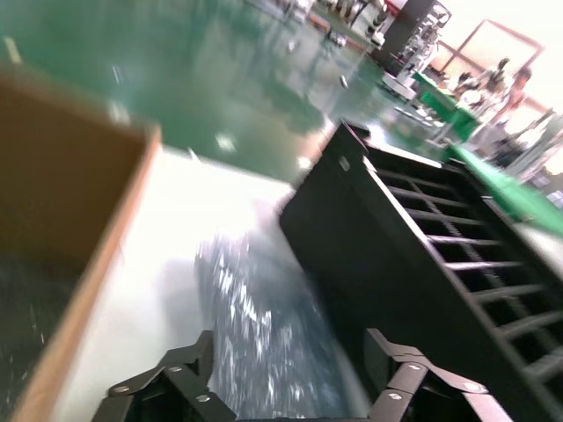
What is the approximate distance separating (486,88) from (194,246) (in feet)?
19.829

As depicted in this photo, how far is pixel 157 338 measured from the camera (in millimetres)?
286

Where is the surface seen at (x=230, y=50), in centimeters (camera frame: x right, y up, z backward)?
(-46.3, 152.5, -329.7)

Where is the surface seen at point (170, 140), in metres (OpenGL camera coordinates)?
(-0.558, 0.355, -1.765)

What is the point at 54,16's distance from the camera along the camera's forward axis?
80.51 inches

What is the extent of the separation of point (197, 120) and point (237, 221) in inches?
69.35

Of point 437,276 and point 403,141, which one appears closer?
point 437,276

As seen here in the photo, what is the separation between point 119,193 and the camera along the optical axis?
0.232 metres

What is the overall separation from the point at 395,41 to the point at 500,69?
2.099 meters

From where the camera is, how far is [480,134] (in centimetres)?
537.2

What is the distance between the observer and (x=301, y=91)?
3.530 m

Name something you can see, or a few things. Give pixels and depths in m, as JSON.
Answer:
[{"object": "packaging", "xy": [256, 317], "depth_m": 0.356}]

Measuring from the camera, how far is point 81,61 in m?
1.857

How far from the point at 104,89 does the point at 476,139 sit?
543.9cm

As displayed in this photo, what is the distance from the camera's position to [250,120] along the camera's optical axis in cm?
244.6

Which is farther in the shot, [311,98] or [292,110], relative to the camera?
[311,98]

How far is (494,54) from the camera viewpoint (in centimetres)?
619.9

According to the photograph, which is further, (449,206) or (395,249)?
(449,206)
